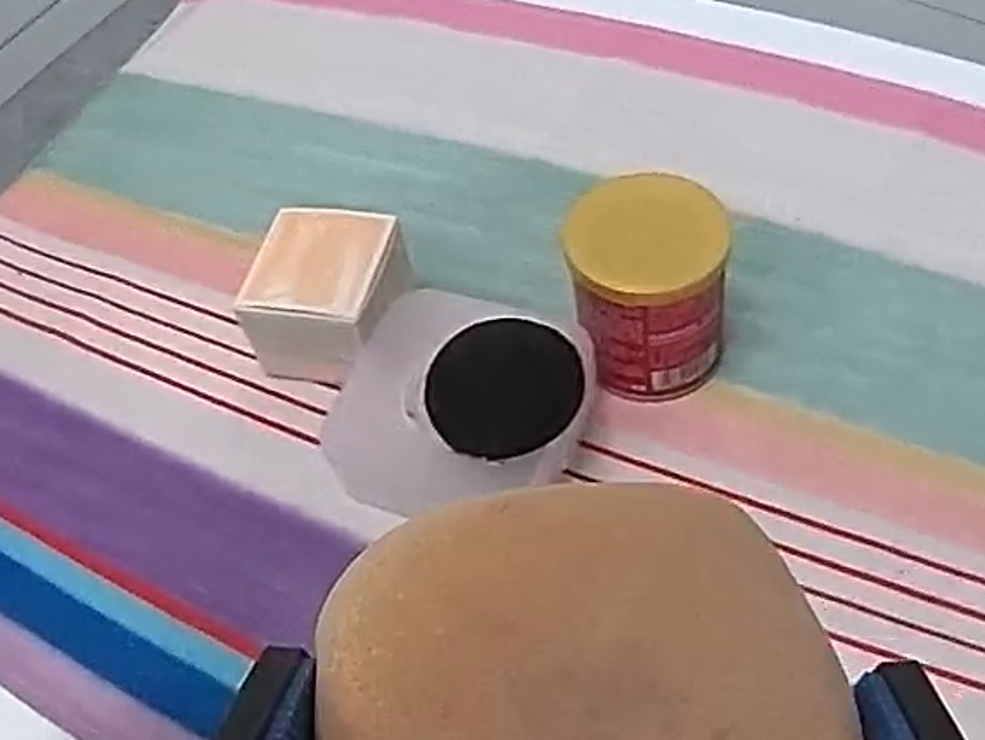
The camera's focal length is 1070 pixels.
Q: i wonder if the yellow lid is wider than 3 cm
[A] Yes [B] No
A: A
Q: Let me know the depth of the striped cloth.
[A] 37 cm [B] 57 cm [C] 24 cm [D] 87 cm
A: A
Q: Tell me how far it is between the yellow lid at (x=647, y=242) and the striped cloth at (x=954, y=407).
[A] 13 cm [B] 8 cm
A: A
